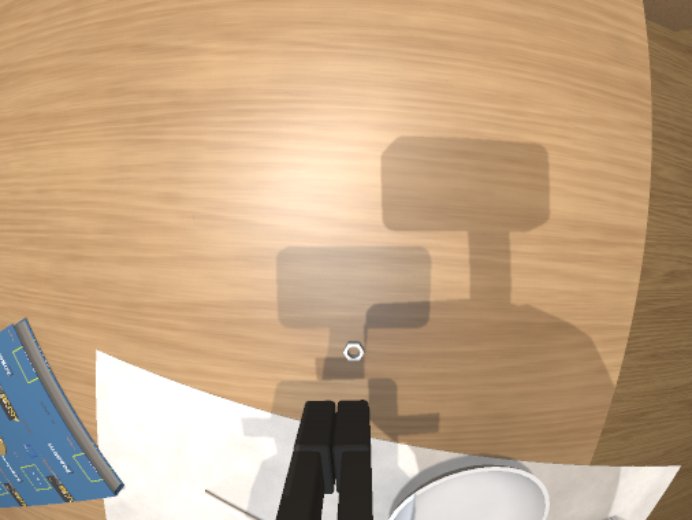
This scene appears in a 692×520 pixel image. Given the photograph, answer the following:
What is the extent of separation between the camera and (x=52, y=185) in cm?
19.9

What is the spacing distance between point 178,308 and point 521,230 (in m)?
0.19

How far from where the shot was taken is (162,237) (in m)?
0.20

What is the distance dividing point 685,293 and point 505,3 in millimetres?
1453

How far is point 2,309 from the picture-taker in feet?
0.70

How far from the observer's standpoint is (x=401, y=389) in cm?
21.4

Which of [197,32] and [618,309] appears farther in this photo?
[618,309]

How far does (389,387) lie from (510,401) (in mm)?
76

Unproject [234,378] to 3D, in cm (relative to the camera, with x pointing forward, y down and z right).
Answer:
(21.5, 6.8, -6.4)

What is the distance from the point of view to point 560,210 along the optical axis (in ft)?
0.64

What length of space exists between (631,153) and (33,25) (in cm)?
40.1

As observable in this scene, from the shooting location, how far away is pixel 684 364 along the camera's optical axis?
1097 mm

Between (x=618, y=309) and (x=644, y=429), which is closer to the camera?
(x=618, y=309)

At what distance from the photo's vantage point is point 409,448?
0.724ft

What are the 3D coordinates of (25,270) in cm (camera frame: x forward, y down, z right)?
(20.9, 0.7, -21.9)

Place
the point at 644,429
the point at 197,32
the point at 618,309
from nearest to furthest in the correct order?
the point at 197,32 < the point at 618,309 < the point at 644,429

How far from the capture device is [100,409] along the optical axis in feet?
0.73

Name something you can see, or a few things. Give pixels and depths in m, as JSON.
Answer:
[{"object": "nut", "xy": [353, 356], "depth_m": 0.209}, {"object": "book", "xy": [25, 422], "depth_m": 0.212}]
